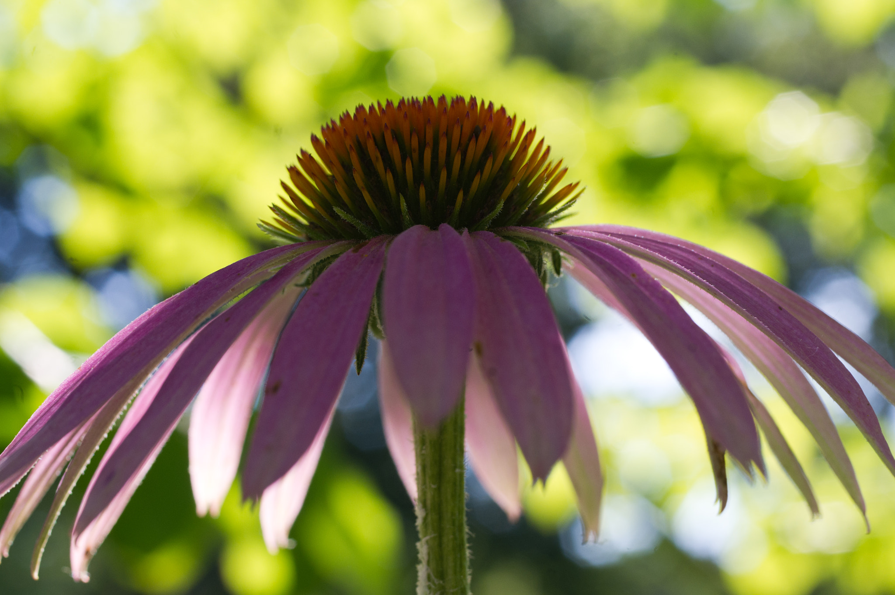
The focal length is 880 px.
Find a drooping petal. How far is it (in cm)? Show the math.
Location: (182, 388)
Edges: (74, 533), (319, 248)
Size in pixels = sqrt((319 - 74)^2 + (533 - 248)^2) = 376 px
True size ≈ 3.8 cm
Distance = focal length * true size / size in pixels = 880 * 3.8 / 376 = 8.9 cm
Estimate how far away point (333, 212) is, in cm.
12.6
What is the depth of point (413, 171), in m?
0.124
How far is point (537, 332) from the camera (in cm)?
8.5
